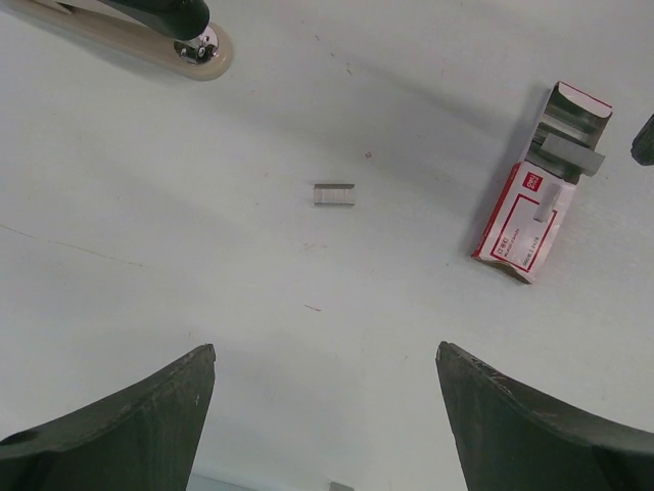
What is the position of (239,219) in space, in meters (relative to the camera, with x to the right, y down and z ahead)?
(-0.059, -0.019, 0.258)

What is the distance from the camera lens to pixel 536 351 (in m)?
0.253

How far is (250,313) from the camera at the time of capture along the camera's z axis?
10.19 inches

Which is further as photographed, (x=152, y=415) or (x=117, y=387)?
(x=117, y=387)

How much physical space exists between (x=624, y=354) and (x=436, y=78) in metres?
0.213

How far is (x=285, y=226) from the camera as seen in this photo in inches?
10.13

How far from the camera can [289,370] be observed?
259 mm

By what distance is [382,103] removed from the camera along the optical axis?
25.4cm

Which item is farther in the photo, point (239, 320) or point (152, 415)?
point (239, 320)

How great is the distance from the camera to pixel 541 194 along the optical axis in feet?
0.823

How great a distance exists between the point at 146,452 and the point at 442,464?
0.226 meters

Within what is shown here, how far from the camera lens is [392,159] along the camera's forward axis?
0.255 meters

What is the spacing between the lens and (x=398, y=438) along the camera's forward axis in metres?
0.258

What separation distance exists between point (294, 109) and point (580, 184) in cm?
18.6

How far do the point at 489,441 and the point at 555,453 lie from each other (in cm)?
2.7

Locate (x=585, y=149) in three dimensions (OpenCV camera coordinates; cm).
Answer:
(15.9, -6.2, 24.8)

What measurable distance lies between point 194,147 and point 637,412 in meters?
0.330

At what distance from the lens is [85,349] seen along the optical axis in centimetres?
26.2

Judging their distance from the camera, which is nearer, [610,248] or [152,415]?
[152,415]

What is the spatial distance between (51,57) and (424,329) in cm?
29.9

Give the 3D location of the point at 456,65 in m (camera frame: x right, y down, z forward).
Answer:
(0.080, -0.116, 0.253)
